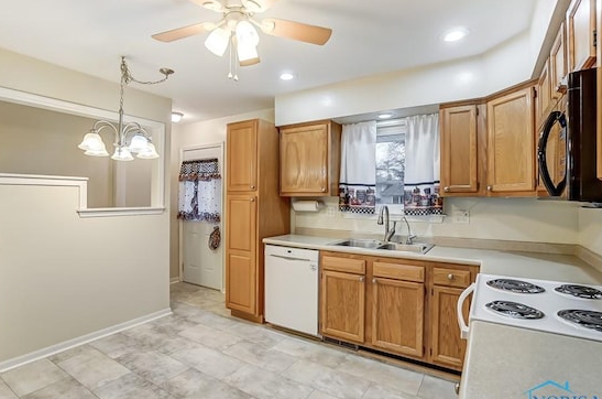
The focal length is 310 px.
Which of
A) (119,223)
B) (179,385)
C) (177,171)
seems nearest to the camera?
(179,385)

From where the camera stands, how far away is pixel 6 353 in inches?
91.5

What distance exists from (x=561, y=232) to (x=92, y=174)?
16.0 ft

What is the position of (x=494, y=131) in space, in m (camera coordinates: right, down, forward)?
(1.48, -0.52, 2.38)

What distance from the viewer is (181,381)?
219 centimetres

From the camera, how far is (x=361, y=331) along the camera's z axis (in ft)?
8.72

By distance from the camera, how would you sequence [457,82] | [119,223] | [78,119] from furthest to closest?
[78,119]
[119,223]
[457,82]

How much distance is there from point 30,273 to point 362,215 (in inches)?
120

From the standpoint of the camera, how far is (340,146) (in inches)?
133

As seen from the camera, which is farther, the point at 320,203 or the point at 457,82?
the point at 320,203

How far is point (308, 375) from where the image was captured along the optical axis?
7.59ft

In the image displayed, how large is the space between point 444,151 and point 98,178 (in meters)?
4.02

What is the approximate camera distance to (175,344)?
275 centimetres

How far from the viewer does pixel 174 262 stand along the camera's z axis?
4.83 metres

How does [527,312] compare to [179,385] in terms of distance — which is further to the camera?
[179,385]

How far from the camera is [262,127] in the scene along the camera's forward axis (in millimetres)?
3310

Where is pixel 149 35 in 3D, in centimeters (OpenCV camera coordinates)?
(-111, -119, 219)

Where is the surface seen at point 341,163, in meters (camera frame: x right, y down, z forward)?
(0.44, -0.39, 3.34)

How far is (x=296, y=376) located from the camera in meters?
2.30

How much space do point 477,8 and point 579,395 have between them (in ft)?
6.64

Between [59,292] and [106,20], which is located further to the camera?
[59,292]

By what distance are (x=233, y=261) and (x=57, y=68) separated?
246cm

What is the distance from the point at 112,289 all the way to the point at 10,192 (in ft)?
4.02
